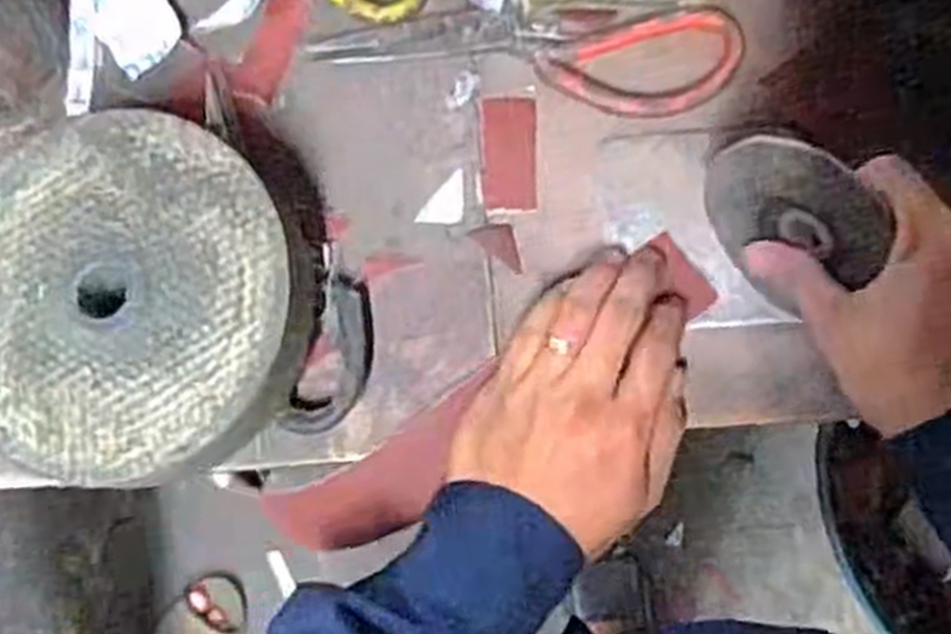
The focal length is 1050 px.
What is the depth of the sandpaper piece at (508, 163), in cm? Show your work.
Edge pixels: (507, 96), (508, 218)
True span ≈ 6.0 cm
Apparent span = sqrt((508 - 507)^2 + (218 - 96)^2) = 122 px
Depth = focal length * true span / apparent span = 1050 * 6.0 / 122 = 51.6 cm
